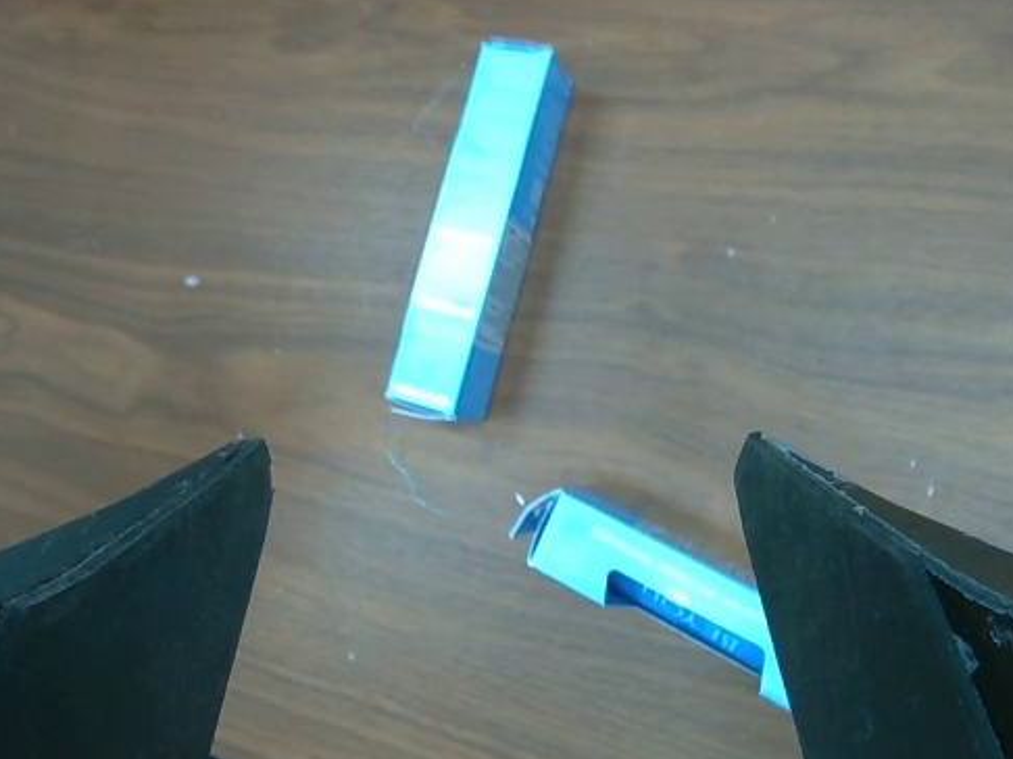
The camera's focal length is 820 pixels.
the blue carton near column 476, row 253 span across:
0.044m
